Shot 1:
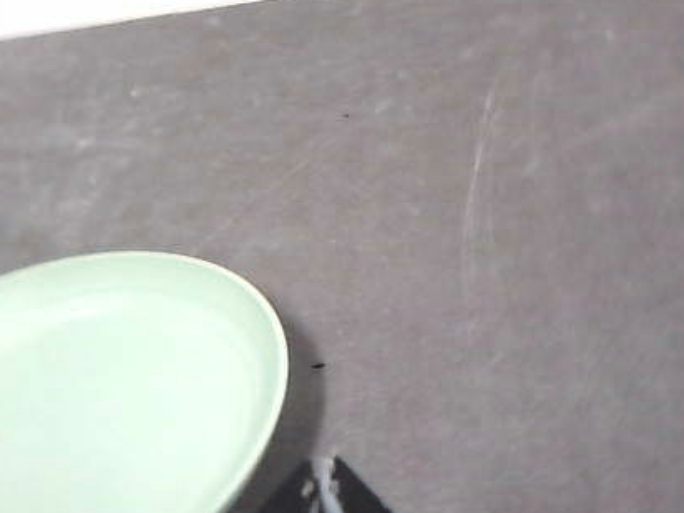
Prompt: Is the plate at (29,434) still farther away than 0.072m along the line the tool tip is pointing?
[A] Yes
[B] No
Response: A

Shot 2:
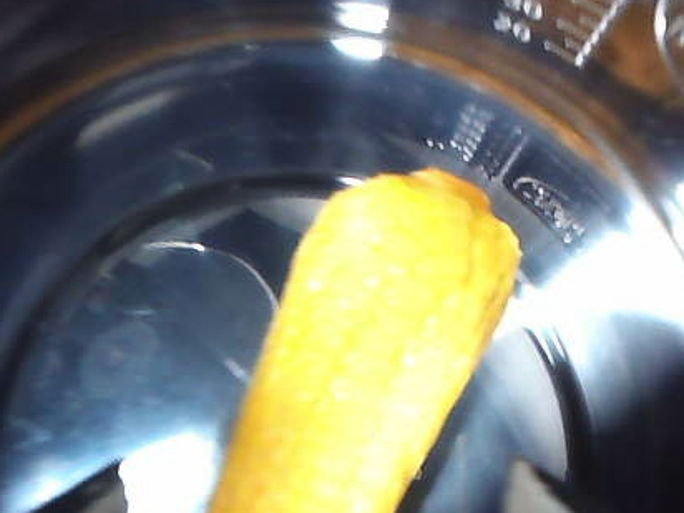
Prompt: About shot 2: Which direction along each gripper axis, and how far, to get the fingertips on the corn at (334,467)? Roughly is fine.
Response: 0.00m to the right; 0.01m up; 0.01m back

